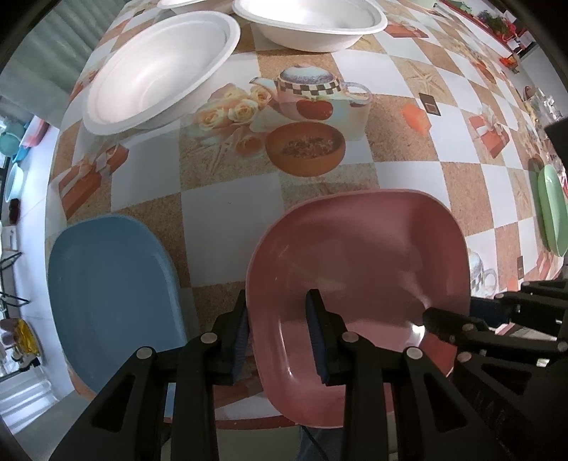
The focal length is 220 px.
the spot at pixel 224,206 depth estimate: 14.3cm
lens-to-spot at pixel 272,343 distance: 13.6cm
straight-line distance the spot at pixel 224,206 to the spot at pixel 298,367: 12.5cm
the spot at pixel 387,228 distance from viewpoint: 14.2cm
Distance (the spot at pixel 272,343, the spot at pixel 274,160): 12.6cm
